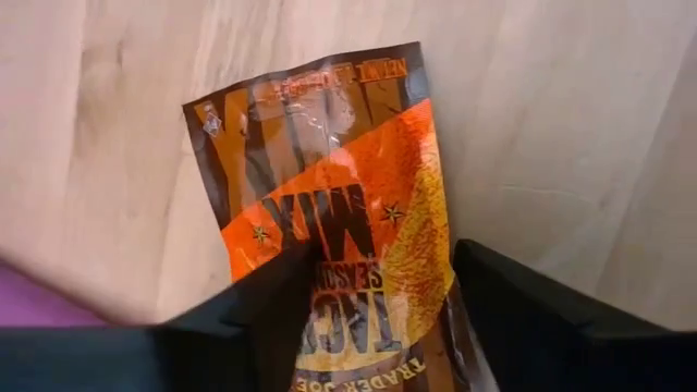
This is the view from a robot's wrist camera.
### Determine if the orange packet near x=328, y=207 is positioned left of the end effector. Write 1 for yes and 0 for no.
1

